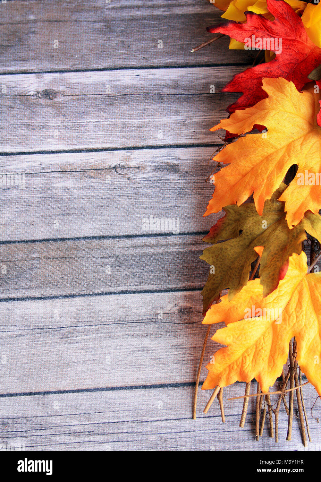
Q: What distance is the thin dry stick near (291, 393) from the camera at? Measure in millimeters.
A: 380
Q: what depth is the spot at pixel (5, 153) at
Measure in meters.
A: 0.404
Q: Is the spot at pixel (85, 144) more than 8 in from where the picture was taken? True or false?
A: True.
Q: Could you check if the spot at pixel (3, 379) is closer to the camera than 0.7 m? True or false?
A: True.
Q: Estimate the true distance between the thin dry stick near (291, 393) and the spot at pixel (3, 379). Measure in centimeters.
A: 24.9
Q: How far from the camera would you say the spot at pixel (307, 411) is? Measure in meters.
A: 0.402
